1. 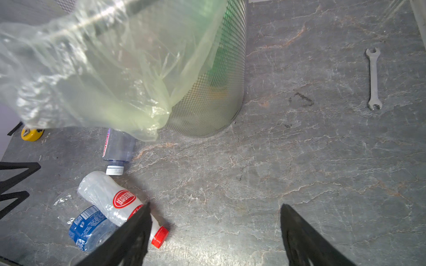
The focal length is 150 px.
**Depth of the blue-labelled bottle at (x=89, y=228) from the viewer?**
About 27.9 centimetres

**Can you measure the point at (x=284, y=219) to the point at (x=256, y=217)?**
About 22.0 centimetres

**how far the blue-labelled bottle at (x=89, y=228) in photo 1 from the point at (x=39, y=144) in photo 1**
About 37.0 centimetres

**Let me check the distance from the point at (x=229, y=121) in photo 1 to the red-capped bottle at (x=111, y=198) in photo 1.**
About 27.9 centimetres

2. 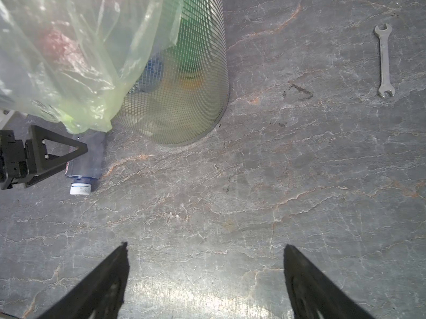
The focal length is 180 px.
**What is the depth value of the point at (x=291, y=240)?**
About 27.4 centimetres

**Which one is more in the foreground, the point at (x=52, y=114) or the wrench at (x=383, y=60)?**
The point at (x=52, y=114)

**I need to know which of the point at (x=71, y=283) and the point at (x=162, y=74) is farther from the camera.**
The point at (x=71, y=283)

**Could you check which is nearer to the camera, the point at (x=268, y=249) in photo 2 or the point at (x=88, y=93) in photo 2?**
The point at (x=88, y=93) in photo 2

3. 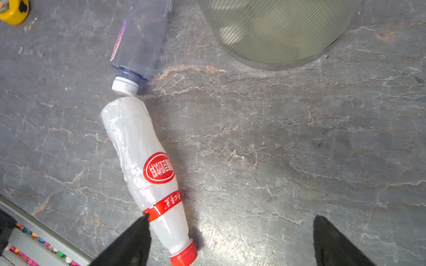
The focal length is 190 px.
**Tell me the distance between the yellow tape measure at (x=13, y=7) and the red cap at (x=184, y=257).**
About 55.3 centimetres

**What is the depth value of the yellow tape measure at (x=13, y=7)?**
About 40.8 centimetres

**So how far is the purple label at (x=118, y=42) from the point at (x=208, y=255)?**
About 29.7 centimetres

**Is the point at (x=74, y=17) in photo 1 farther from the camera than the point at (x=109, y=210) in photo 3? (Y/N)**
N

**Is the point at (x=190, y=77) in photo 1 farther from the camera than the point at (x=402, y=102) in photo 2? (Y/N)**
N

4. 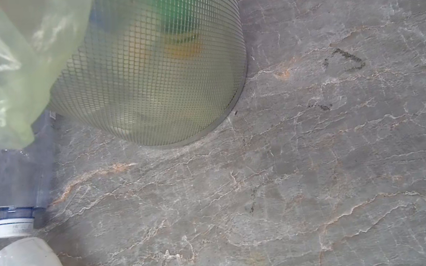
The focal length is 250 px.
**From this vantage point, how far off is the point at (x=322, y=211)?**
About 25.5 centimetres

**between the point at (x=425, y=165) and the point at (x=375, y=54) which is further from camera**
The point at (x=375, y=54)

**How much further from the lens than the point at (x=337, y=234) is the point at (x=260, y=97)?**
About 7.4 centimetres

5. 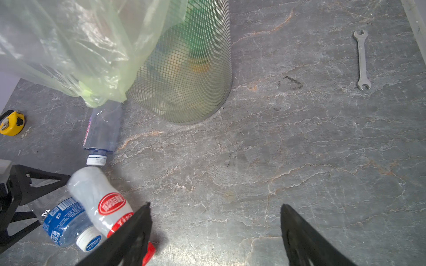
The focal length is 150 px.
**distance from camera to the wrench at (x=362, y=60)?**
About 30.0 centimetres

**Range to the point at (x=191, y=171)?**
About 30.0 centimetres

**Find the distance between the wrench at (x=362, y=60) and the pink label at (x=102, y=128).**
About 55.8 centimetres

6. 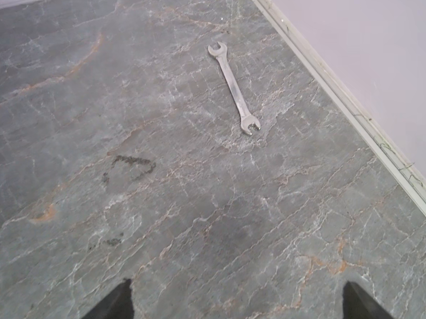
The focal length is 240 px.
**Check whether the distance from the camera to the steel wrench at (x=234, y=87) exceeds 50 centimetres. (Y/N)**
N

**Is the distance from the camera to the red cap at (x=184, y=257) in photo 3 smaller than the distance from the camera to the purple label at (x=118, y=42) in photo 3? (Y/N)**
Y

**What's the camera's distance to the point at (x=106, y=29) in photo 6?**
About 33.8 centimetres

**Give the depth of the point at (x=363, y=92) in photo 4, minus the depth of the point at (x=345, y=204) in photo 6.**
6.2 centimetres

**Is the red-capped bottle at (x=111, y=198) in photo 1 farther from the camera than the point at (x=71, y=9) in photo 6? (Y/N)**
N

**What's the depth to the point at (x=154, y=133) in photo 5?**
About 34.4 centimetres

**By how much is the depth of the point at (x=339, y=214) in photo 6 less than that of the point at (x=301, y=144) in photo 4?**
6.9 centimetres

